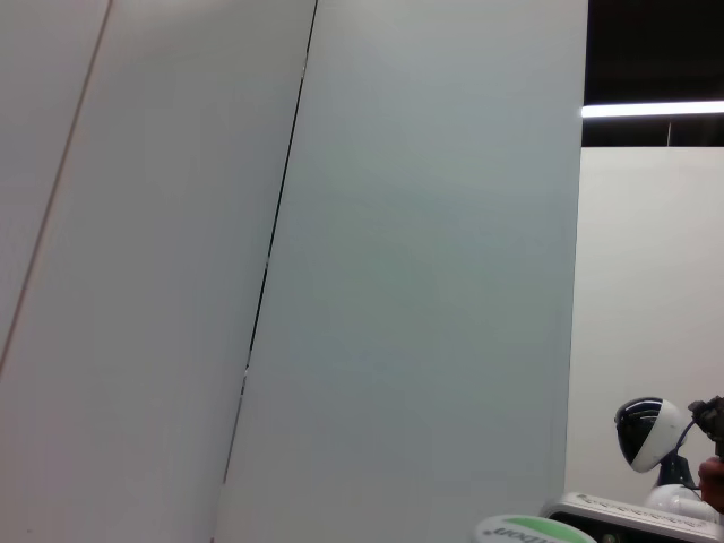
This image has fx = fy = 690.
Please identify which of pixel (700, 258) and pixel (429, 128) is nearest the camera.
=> pixel (429, 128)
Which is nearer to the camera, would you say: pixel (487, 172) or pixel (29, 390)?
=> pixel (29, 390)
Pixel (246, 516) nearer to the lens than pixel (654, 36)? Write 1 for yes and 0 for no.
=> 1
